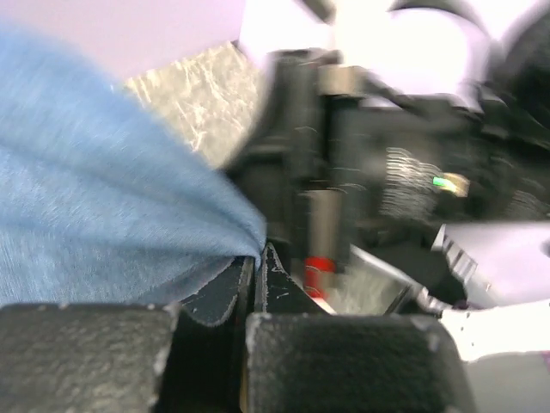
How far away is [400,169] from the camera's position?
13.0 cm

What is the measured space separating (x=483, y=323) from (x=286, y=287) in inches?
17.95

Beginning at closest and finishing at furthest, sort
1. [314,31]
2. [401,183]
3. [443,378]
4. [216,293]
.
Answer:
[443,378] < [216,293] < [401,183] < [314,31]

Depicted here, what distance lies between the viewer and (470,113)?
0.141 metres

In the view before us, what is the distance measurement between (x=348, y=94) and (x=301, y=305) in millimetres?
74

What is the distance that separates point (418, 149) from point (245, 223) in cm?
7.7

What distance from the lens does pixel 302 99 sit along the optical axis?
121mm

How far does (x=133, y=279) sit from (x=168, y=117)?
0.608 meters

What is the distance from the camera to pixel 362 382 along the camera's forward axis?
1.16 inches

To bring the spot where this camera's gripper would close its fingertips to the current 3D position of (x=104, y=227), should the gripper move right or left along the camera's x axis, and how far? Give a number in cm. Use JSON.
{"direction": "left", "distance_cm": 6.8}

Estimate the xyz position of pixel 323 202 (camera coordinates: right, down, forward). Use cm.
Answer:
(1.9, -0.2, 12.9)

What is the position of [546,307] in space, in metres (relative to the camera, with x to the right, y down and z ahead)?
(0.307, 0.111, 0.375)

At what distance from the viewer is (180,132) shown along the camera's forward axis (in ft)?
2.254

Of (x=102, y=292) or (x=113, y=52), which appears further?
(x=113, y=52)

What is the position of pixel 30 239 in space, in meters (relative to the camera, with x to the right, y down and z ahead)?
(-0.108, 0.014, 0.148)

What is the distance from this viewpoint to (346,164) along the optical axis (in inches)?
4.86

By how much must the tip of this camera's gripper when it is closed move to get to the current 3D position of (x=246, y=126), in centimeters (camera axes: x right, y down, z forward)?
(-5.5, -20.0, 59.6)

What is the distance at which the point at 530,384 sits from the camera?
662 mm

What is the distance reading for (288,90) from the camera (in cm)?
12.3

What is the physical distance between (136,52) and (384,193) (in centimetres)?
70.2

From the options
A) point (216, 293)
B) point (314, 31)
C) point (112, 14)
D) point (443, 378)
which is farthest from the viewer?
point (314, 31)

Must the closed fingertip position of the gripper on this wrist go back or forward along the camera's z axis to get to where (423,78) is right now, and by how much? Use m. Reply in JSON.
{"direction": "forward", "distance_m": 0.447}

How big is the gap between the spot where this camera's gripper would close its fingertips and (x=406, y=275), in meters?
0.478

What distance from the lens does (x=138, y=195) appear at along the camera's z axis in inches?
5.92

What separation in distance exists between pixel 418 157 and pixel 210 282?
0.092 metres

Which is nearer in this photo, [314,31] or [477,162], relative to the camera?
[477,162]
